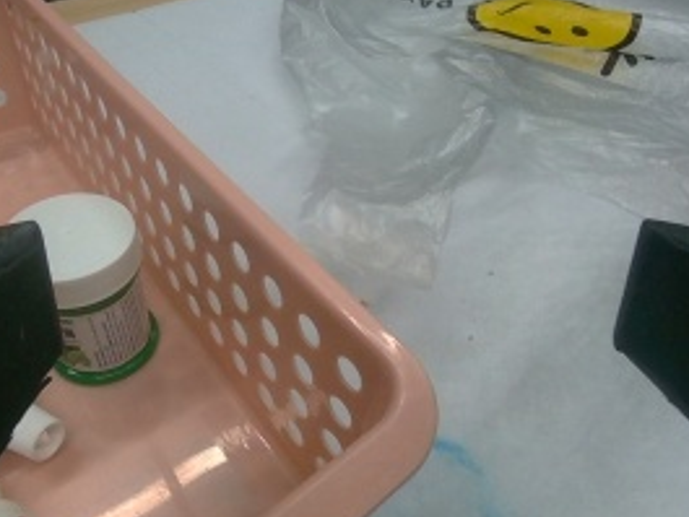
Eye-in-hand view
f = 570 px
viewer distance to the spot at (x=170, y=274) = 0.202 metres.
the jar seen at (x=89, y=276) vs the spot at (x=448, y=297) closest = The jar seen at (x=89, y=276).
camera-to-spot at (x=258, y=427) distance = 0.185 metres.
depth at the basket wall seen at (x=279, y=326) = 0.146 metres.
the spot at (x=37, y=167) distance to camera = 0.272 metres.
the spot at (x=487, y=474) observed depth = 0.186 metres.
the spot at (x=183, y=367) distance from viewpoint = 0.199 metres.
